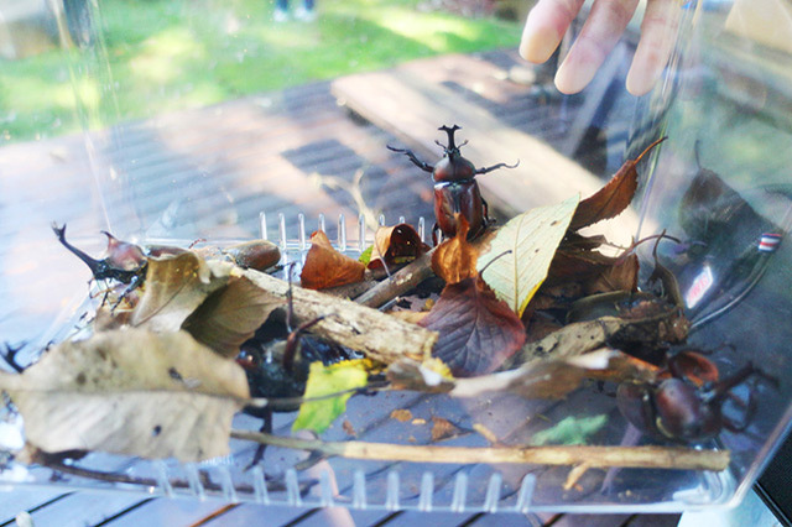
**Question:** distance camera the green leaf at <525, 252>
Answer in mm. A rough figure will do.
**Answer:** 410 mm

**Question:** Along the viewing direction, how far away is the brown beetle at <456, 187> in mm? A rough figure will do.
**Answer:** 430 mm

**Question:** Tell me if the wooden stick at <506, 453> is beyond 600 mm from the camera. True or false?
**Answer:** false

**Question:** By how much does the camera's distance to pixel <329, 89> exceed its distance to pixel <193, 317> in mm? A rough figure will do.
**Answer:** 176 mm

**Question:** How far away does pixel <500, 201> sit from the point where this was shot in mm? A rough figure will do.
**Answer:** 566 mm

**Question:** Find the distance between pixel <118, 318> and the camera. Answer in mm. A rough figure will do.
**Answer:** 404 mm

